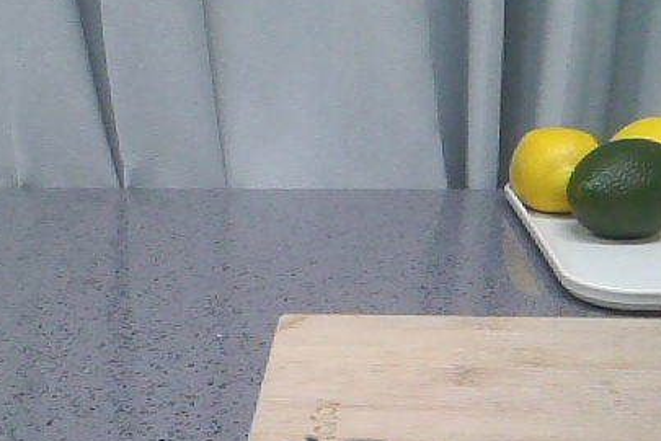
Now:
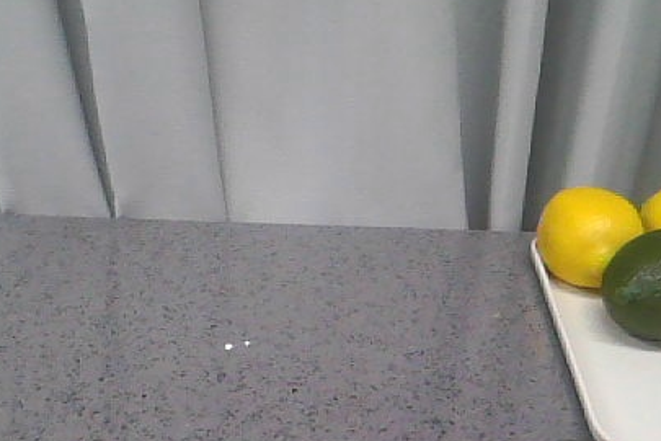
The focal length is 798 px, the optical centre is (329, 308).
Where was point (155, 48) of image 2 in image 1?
[162, 26]
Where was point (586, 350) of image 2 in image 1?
[557, 242]
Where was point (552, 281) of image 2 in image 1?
[527, 210]
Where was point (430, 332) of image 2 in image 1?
[415, 243]
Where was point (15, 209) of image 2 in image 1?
[32, 183]
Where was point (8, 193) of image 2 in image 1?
[26, 168]
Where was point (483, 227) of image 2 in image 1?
[463, 186]
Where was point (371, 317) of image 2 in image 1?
[361, 237]
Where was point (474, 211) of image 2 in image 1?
[452, 175]
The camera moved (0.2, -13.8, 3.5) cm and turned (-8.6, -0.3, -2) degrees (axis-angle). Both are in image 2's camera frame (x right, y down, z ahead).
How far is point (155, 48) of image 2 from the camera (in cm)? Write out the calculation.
In image 1: (162, 26)
Lens distortion: small
Corrected for the turn = (162, 26) rotated by (8.6, 0.3, 2) degrees = (168, -123)
Disparity in y = -123 - 48 = -171 px
Pixels from centre = -123 - 308 = -431 px
Depth = (focal length * move down - pixels from centre * move ahead) / disparity = (798 * (-13.8) - (-431) * 3.5) / (-171) = (-11012.4 - (-1508.5)) / (-171) = -9503.9 / (-171) = 55.6 cm
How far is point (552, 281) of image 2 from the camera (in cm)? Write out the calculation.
In image 1: (527, 210)
Lens distortion: small
Corrected for the turn = (527, 210) rotated by (8.6, 0.3, 2) degrees = (543, 92)
Disparity in y = 92 - 281 = -189 px
Pixels from centre = 92 - 308 = -216 px
Depth = (focal length * move down - pixels from centre * move ahead) / disparity = (798 * (-13.8) - (-216) * 3.5) / (-189) = (-11012.4 - (-756)) / (-189) = -10256.4 / (-189) = 54.3 cm
